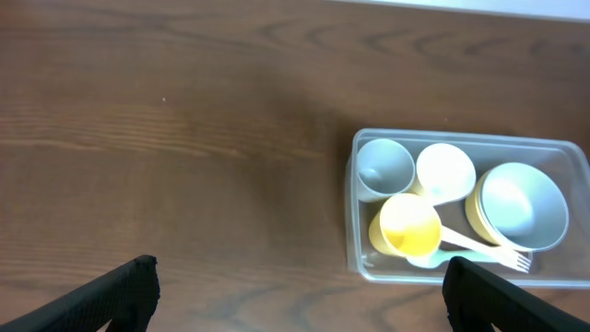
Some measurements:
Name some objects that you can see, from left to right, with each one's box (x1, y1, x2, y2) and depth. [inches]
clear plastic bin: [345, 128, 590, 288]; 17.4 in
white cup: [357, 138, 416, 202]; 17.0 in
yellow cup: [369, 194, 442, 257]; 15.3 in
white cup: [409, 143, 477, 206]; 15.0 in
white fork: [442, 226, 531, 273]; 16.6 in
yellow bowl: [466, 172, 500, 244]; 16.2 in

